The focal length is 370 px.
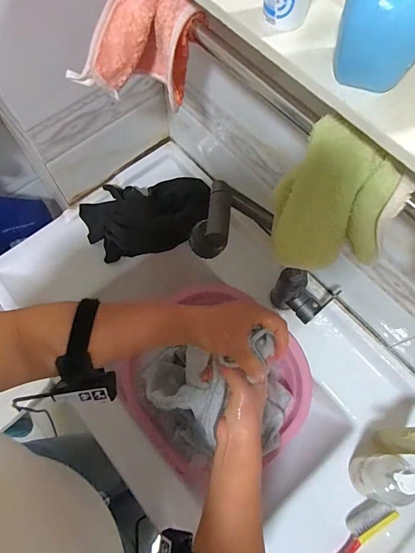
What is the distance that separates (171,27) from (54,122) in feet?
0.978

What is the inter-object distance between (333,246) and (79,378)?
1.077 feet

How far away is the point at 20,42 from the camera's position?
493 millimetres

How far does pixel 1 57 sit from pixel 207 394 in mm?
520

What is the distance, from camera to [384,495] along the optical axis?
1.703 feet

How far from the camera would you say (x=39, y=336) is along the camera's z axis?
382 mm

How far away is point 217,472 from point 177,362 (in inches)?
12.62

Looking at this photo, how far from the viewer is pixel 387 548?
0.540 meters

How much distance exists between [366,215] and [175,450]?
0.526 m

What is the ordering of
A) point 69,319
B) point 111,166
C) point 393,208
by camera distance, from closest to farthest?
1. point 393,208
2. point 69,319
3. point 111,166

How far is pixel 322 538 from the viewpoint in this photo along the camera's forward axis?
579mm

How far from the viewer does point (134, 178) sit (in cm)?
80.4

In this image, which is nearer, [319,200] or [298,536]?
[319,200]

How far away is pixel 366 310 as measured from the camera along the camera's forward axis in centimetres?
65.3

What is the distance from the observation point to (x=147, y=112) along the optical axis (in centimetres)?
73.0

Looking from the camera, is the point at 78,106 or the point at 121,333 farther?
the point at 78,106

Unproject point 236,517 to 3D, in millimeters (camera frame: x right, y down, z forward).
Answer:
(29, 244, 374)

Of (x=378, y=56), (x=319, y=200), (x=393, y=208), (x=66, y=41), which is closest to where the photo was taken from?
(x=378, y=56)

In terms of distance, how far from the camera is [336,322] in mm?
690

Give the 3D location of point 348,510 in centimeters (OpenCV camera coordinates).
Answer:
(22.2, 36.9, 58.4)

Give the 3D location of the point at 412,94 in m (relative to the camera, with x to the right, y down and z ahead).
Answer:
(0.155, -0.138, 0.280)

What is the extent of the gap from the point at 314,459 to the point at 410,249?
0.408 m
